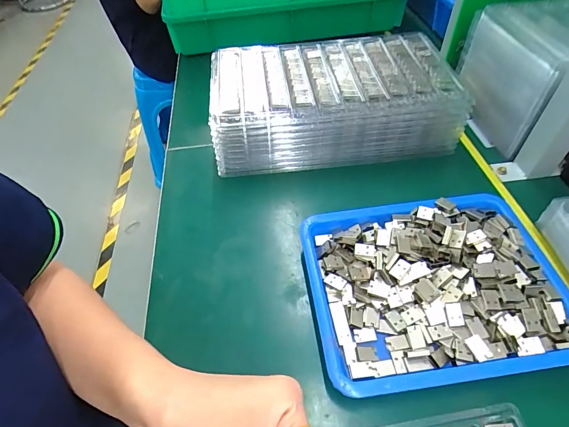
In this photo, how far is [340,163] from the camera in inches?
17.92

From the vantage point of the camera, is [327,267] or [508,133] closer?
[327,267]

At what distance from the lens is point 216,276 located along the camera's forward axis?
0.357 metres

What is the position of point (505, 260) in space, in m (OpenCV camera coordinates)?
(0.193, 0.041, 0.314)

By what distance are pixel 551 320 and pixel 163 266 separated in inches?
13.79

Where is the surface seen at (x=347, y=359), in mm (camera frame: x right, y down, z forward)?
(52, 120, 296)

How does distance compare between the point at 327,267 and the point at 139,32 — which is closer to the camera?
the point at 327,267

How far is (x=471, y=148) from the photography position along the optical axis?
440mm

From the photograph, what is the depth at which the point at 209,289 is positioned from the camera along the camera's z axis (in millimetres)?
352

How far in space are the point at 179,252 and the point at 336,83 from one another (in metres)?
0.271

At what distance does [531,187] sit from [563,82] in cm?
12.4

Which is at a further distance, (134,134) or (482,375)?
(134,134)

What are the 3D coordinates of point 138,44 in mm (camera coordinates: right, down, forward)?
(-441, -510, 1084)

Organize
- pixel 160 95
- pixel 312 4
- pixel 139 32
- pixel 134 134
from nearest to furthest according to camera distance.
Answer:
1. pixel 312 4
2. pixel 139 32
3. pixel 160 95
4. pixel 134 134

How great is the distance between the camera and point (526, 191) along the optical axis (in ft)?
1.421

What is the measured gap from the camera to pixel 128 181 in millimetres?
1551

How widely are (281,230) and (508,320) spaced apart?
222 mm

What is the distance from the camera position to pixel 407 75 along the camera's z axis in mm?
426

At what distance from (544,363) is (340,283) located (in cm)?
16.2

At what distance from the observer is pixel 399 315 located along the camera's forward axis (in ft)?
1.021

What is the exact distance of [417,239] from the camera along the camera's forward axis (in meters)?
0.339

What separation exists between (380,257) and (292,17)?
0.486m

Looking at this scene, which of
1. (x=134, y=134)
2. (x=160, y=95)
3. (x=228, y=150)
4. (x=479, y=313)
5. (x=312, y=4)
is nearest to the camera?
(x=479, y=313)
